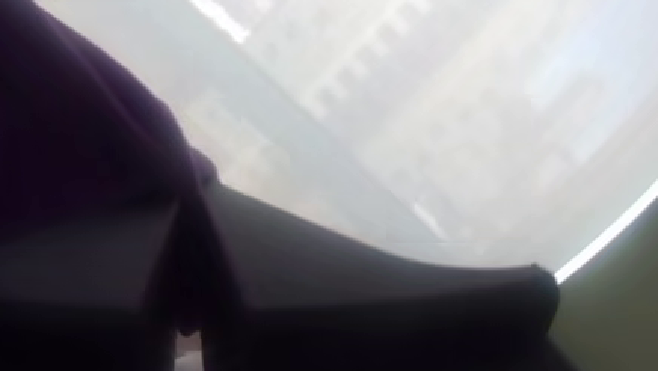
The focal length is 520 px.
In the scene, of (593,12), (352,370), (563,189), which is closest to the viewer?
(352,370)

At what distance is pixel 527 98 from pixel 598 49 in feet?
0.46

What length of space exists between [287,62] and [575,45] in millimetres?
450

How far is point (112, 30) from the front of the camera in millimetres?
771

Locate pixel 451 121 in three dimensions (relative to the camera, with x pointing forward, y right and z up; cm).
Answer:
(78.0, 19.0, 9.0)

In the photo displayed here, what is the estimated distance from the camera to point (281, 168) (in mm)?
843

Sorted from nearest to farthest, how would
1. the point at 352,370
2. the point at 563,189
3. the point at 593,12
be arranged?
the point at 352,370, the point at 593,12, the point at 563,189

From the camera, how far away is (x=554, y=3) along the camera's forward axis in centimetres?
68.3

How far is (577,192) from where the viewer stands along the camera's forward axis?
809 mm

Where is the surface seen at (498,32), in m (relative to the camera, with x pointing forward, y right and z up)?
(0.712, 0.257, 0.206)

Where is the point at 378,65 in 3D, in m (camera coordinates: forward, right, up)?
(0.754, 0.075, 0.173)

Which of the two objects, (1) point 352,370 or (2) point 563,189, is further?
(2) point 563,189

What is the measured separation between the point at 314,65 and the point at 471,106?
0.25 meters

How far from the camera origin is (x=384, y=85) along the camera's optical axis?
2.517ft

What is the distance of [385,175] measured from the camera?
830mm

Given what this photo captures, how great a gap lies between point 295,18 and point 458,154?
1.081ft

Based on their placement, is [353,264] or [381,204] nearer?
[353,264]

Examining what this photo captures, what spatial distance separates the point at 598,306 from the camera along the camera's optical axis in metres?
0.89

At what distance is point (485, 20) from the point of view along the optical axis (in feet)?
2.31

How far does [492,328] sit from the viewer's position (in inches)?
1.83

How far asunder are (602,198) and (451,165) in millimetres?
290

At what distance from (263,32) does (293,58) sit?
6.0 centimetres

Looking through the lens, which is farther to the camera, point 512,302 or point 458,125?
point 458,125
